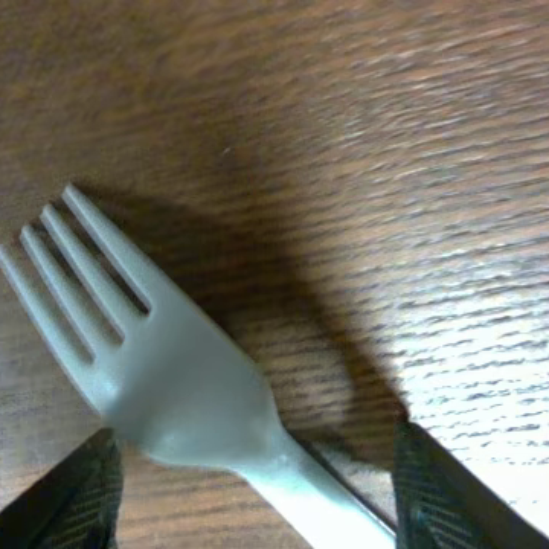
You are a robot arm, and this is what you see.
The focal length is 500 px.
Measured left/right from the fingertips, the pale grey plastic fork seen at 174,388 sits 0.4 inches to the left.
